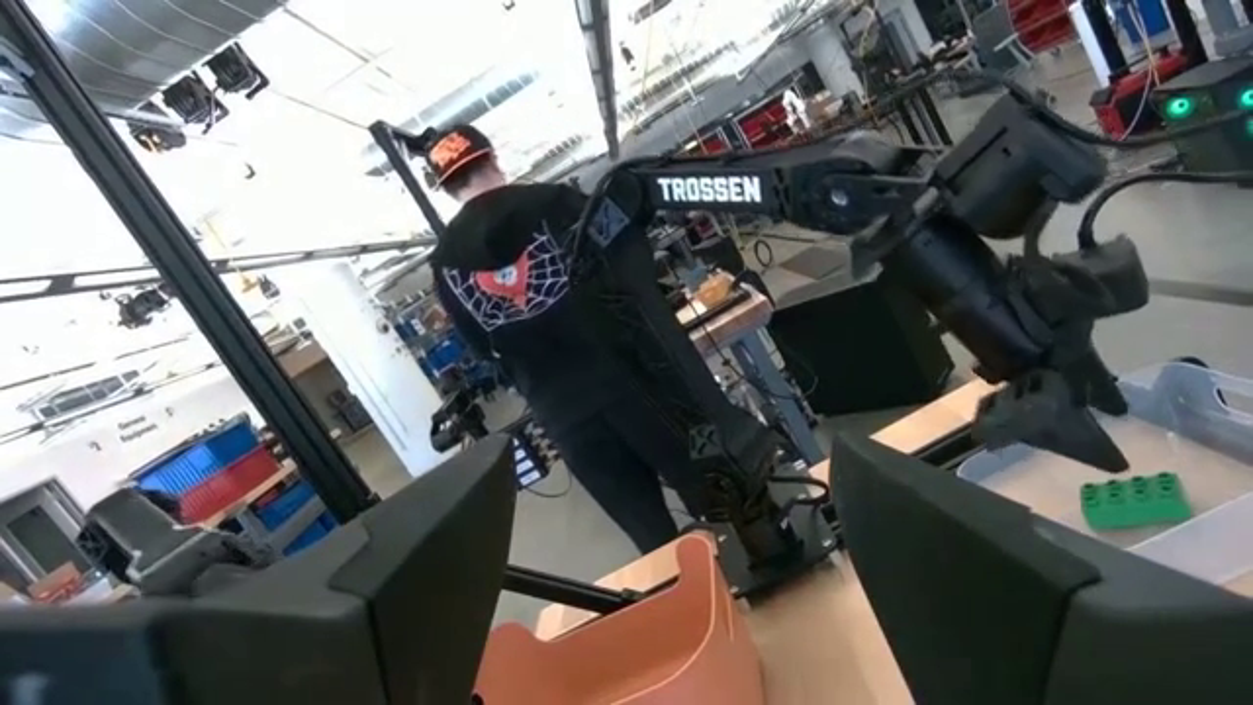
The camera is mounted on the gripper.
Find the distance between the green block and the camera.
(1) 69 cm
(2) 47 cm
2
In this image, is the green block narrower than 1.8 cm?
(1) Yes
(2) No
2
